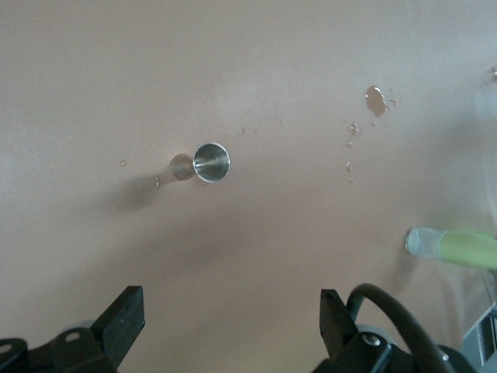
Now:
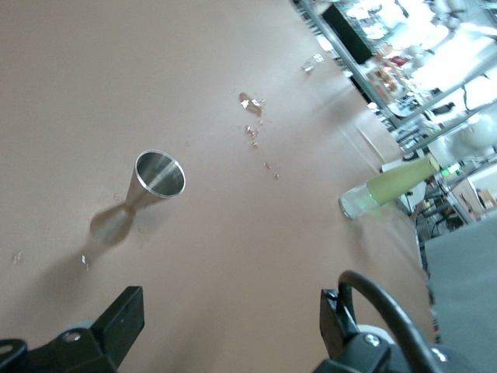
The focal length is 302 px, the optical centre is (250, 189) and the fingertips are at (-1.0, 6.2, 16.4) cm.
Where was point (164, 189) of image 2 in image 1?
[212, 171]
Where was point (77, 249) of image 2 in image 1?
[157, 171]
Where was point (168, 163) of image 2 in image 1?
[223, 156]
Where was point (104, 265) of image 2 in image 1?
[167, 189]
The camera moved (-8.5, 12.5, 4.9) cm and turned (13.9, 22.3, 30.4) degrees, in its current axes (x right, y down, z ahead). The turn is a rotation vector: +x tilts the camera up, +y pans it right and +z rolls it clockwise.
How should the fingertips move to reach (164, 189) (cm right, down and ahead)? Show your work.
In image 1: (212, 171)
Lens distortion: small
Without the rotation = (212, 171) rotated by (-13.9, -22.3, -30.4) degrees = (99, 305)
Disparity in y = 305 - 189 = 116 px
Pixels from centre = 305 - 189 = 116 px
Depth = (focal length * move down - pixels from centre * move ahead) / disparity = (302 * 12.5 - 116 * 4.9) / 116 = (3775 - 568.4) / 116 = 3206.6 / 116 = 27.6 cm
Right of the camera = (x - centre x) * depth / focal length = (164 - 250) * 27.6 / 302 = -7.9 cm
Down from the camera = (y - centre y) * depth / focal length = (189 - 189) * 27.6 / 302 = 0.0 cm
From the fingertips = (right, down, depth) - fingertips = (-7.9, 0.0, 27.6) - (-1.0, 6.2, 16.4) = (-6.9, -6.2, 11.2) cm
Would the fingertips close on that exact spot? no
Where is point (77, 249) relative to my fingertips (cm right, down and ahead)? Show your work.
In image 1: (157, 171)
Lens distortion: small
Without the rotation = (157, 171) rotated by (-13.9, -22.3, -30.4) degrees = (28, 348)
Disparity in y = 348 - 249 = 99 px
Pixels from centre = 348 - 189 = 159 px
Depth = (focal length * move down - pixels from centre * move ahead) / disparity = (302 * 12.5 - 159 * 4.9) / 99 = (3775 - 779.1) / 99 = 2995.9 / 99 = 30.3 cm
Right of the camera ≈ -17.6 cm
Down from the camera ≈ 6.0 cm
From the fingertips = (right, down, depth) - fingertips = (-17.6, 6.0, 30.3) - (-1.0, 6.2, 16.4) = (-16.6, -0.2, 13.9) cm
Would the fingertips close on that exact spot? no
